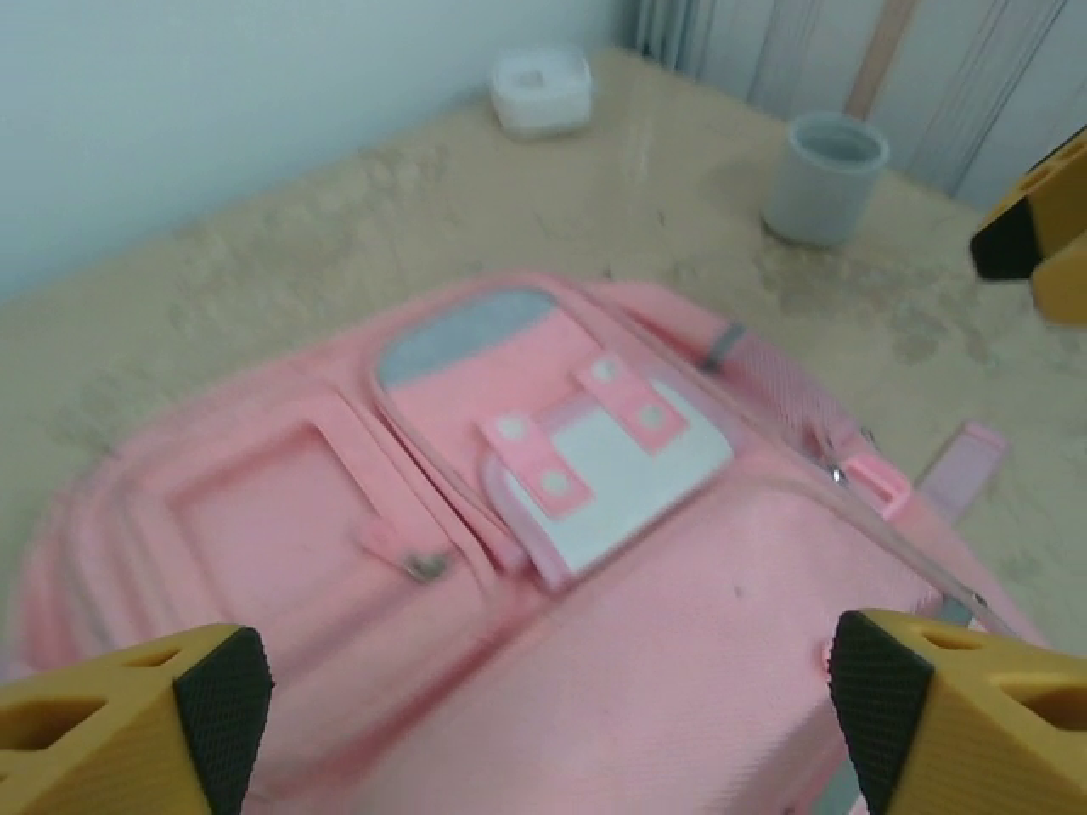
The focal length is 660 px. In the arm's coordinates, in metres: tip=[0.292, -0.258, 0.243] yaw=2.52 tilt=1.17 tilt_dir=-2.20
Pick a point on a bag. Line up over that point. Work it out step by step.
Bag: at (540, 530)
Going straight down, the gripper lands: below the picture
Error right in the picture: about 0.005 m
Error up in the picture: about 0.101 m
Picture right, in the arm's axes = (cos(yaw), sin(yaw)) = (cos(2.52), sin(2.52)) = (-0.813, 0.582)
Picture up, in the arm's axes = (-sin(yaw), cos(yaw)) = (-0.582, -0.813)
Move = error right * picture right + error up * picture up = 0.005 * (-0.813, 0.582) + 0.101 * (-0.582, -0.813) = (-0.063, -0.079) m
Target = tip + move = (0.292, -0.258) + (-0.063, -0.079) = (0.229, -0.337) m
Length of the move = sqrt((-0.063)^2 + (-0.079)^2) = 0.101 m
Lined up already (within 0.02 m)? 0.101 >= 0.02, so no
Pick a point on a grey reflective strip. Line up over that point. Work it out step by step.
Grey reflective strip: at (715, 357)
Going straight down, the gripper lands: below the picture
Error right in the picture: about 0.106 m
Error up in the picture: about 0.235 m
Picture right, in the arm's axes = (cos(yaw), sin(yaw)) = (cos(2.52), sin(2.52)) = (-0.813, 0.582)
Picture up, in the arm's axes = (-sin(yaw), cos(yaw)) = (-0.582, -0.813)
Move = error right * picture right + error up * picture up = 0.106 * (-0.813, 0.582) + 0.235 * (-0.582, -0.813) = (-0.223, -0.129) m
Target = tip + move = (0.292, -0.258) + (-0.223, -0.129) = (0.069, -0.387) m
Length of the move = sqrt((-0.223)^2 + (-0.129)^2) = 0.258 m
Lined up already (within 0.02 m)? 0.258 >= 0.02, so no
